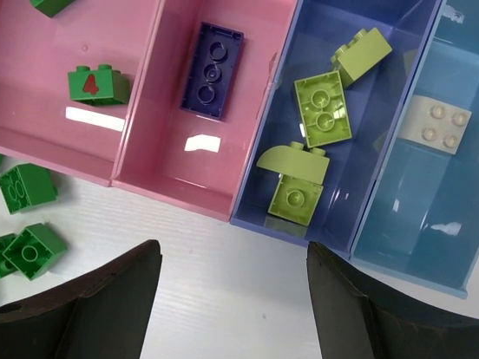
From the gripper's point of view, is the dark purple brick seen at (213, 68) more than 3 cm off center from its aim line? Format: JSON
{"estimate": false}
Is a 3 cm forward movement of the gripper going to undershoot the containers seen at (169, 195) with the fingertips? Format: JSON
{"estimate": true}
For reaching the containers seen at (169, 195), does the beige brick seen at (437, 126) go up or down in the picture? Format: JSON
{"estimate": "down"}
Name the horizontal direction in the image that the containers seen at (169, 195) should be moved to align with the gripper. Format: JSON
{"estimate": "right"}
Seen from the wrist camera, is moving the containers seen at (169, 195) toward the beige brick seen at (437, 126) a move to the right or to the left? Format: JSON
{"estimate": "right"}
